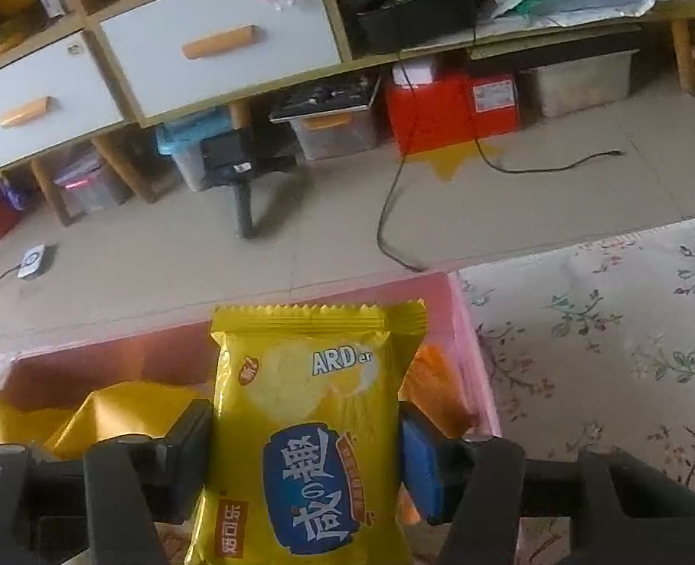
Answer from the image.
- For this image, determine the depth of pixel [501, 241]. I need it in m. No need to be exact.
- 0.80m.
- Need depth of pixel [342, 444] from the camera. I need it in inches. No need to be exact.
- 5in.
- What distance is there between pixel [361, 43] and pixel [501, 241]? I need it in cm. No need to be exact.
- 39cm.
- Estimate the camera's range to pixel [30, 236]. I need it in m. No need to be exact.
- 1.17m.
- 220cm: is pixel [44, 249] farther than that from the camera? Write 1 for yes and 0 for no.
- 0
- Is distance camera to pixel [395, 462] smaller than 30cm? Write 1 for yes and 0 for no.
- 1
